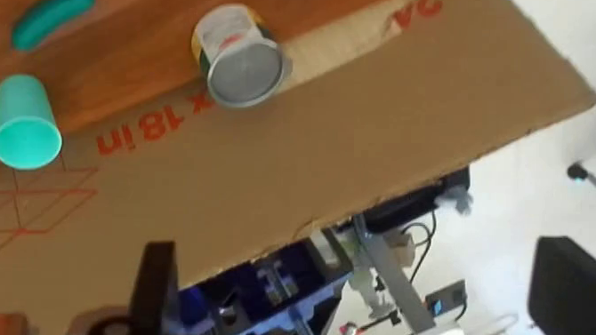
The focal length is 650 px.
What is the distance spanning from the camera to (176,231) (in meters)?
0.523

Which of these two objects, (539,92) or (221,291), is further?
(221,291)

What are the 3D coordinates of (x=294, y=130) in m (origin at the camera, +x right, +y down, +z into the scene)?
(-0.003, -0.031, 0.552)

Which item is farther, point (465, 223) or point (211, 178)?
point (465, 223)

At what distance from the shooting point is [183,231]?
1.711 feet

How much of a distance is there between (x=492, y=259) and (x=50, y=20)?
2457 mm

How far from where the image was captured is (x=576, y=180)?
2478 millimetres

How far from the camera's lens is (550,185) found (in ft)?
8.001

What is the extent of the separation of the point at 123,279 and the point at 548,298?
0.406 meters

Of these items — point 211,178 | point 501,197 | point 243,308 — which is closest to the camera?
point 211,178

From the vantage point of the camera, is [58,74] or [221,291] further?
[221,291]

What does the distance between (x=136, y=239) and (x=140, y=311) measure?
1.372ft

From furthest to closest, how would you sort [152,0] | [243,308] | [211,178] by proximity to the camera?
1. [243,308]
2. [211,178]
3. [152,0]

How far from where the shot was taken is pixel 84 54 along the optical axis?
1.674ft

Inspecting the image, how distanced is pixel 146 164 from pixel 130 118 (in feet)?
0.168

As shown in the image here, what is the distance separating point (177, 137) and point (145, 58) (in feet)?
0.243

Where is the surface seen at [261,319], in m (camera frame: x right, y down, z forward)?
(-0.042, 0.173, 0.736)

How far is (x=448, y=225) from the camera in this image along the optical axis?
2.392 meters

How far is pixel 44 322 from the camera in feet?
1.639

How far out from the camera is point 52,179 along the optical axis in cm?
55.9

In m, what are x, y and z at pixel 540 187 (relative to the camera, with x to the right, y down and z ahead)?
(0.862, 0.073, 2.426)

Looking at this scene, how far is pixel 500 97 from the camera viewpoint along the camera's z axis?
539mm

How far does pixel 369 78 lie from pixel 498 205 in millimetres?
1982
